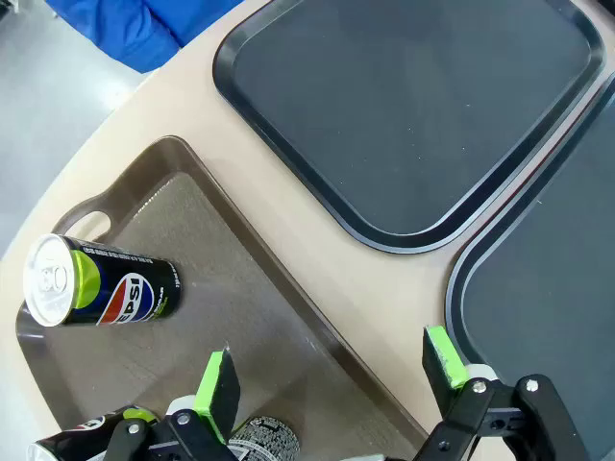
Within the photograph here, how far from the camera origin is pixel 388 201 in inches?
9.54

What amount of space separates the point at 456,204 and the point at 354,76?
130 millimetres

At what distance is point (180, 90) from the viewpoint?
28.2 centimetres

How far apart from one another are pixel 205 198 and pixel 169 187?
3.6 cm

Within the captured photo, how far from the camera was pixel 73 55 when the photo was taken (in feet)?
4.002

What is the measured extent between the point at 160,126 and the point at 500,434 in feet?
1.060

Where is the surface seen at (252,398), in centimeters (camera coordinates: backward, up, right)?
(-24.0, -11.2, -4.6)

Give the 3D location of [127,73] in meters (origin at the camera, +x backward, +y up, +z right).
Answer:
(-1.141, 0.707, -0.758)

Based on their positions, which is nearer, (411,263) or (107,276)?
(107,276)

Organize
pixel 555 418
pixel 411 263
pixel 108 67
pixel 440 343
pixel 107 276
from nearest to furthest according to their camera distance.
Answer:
pixel 555 418, pixel 440 343, pixel 107 276, pixel 411 263, pixel 108 67

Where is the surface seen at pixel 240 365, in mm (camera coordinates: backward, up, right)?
(-244, -87, -55)

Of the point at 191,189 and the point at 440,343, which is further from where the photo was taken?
the point at 191,189

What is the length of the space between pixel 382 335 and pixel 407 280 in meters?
0.042

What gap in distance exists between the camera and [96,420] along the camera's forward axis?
0.660 ft

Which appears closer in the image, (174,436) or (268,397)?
(174,436)

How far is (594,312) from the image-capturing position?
0.683 ft

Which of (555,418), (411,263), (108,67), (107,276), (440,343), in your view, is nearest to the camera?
(555,418)

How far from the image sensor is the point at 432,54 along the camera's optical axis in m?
0.250

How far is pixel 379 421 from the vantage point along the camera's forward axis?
0.226 m

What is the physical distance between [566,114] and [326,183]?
8.66 inches

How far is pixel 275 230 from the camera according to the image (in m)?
0.254

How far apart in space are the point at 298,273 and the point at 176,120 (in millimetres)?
175

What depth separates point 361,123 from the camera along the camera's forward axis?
0.251m
